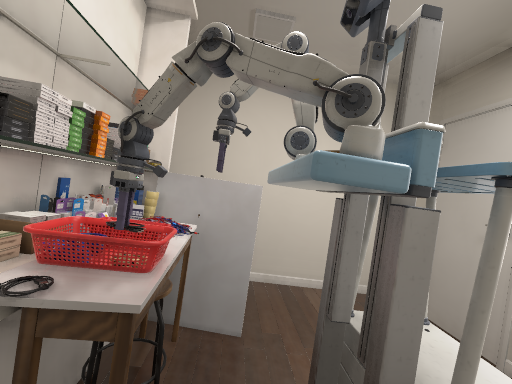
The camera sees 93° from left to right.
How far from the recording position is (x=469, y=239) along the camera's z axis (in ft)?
6.996

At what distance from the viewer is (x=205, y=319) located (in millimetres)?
1703

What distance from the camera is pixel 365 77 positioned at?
434 millimetres

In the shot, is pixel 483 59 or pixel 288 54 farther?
pixel 483 59

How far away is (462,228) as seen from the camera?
2.211 m

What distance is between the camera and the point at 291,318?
6.757 feet

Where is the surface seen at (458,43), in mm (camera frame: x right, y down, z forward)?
(1711, -1255, 2067)

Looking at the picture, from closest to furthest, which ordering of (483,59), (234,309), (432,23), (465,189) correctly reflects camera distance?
1. (432,23)
2. (465,189)
3. (234,309)
4. (483,59)

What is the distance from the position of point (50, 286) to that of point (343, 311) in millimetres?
786

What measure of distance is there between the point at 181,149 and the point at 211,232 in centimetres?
133.0

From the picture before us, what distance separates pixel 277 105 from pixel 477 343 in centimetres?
263.1

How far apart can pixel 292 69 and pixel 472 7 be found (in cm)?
214.8

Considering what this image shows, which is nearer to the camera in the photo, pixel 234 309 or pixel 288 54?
pixel 288 54

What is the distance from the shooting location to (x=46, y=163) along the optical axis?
1.034 m

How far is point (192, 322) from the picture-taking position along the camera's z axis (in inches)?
67.27

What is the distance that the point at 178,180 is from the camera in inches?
67.49

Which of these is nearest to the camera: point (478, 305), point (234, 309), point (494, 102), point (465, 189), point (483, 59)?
point (478, 305)

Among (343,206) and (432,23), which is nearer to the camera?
(432,23)

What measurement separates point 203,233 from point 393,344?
1.364 m

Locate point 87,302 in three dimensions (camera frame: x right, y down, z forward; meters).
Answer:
(-0.356, 0.233, 0.517)

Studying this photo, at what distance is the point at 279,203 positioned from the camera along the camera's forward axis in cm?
278.7

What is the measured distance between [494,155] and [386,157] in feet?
7.558

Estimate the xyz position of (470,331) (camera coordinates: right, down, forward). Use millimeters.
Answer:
(410, 266, 467)
